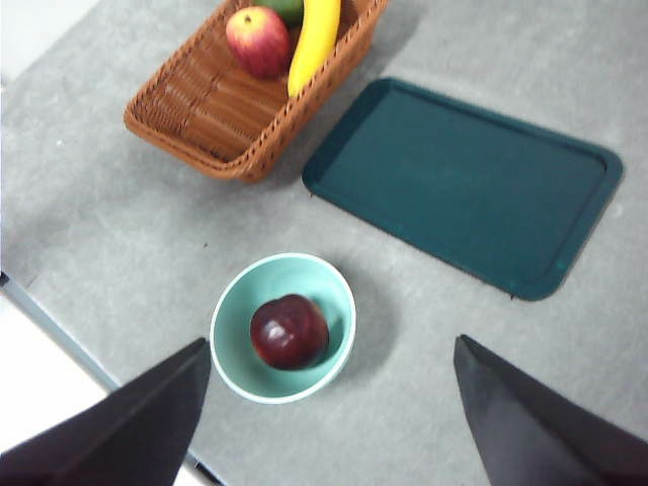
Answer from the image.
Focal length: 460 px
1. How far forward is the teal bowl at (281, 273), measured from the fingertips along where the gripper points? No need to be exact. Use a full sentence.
For the fingertips to be even with the teal bowl at (281, 273), the arm must advance 0.26 metres.
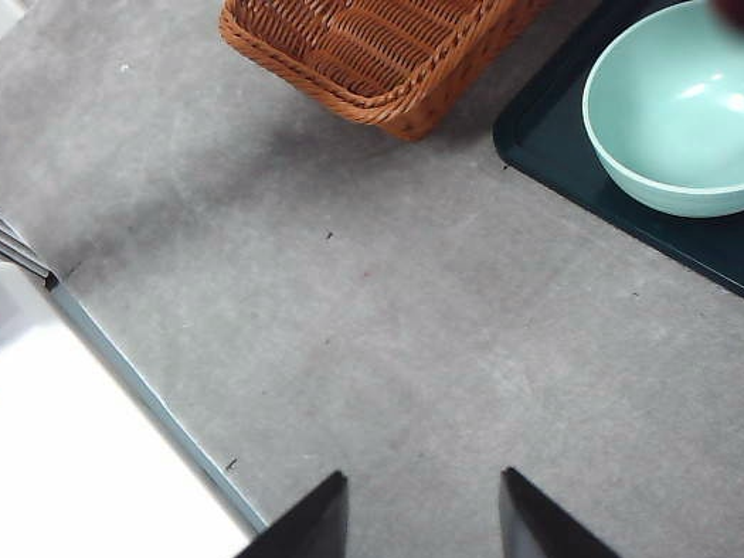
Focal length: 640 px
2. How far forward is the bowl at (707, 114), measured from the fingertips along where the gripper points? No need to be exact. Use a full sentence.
For the fingertips to be even with the bowl at (707, 114), the arm must advance 0.28 metres.
